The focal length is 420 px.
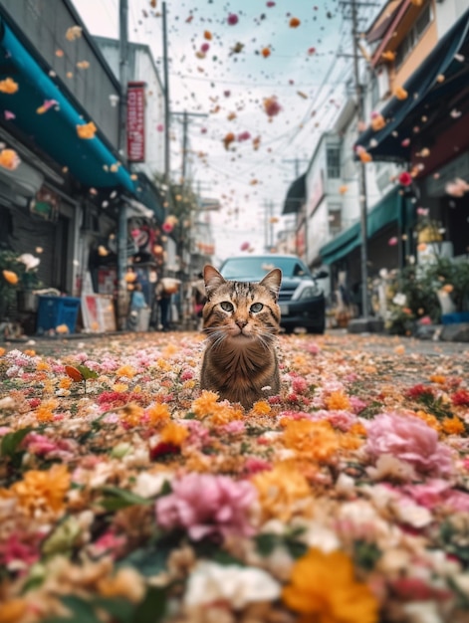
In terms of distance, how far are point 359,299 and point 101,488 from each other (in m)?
21.0

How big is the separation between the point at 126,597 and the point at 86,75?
1325cm

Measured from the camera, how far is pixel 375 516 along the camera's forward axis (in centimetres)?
96

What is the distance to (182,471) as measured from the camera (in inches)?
44.9

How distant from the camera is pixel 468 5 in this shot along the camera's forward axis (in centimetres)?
621

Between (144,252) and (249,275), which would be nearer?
(249,275)

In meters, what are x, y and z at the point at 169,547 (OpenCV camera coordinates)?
(-0.13, 0.48, 0.85)

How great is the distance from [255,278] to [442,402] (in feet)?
20.2

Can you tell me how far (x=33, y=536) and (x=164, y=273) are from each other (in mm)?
19479

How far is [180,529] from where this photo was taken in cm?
88

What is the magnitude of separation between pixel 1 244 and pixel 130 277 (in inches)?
200

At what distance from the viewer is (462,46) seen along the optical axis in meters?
6.93

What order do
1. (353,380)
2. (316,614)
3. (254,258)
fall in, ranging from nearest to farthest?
(316,614) < (353,380) < (254,258)

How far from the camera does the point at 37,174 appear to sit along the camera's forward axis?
873 cm

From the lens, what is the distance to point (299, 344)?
6297mm

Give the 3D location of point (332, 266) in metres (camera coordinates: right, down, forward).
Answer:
(6.67, -3.10, 28.70)

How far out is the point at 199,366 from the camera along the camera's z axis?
3.71 metres

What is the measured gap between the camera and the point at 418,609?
661 millimetres

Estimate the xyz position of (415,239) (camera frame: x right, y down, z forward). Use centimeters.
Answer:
(502, -200, 1162)

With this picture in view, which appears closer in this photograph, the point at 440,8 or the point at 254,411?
the point at 254,411

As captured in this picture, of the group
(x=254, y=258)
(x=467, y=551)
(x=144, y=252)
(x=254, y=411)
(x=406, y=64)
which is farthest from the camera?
(x=144, y=252)

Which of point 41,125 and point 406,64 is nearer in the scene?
point 41,125

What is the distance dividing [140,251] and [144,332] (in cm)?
539
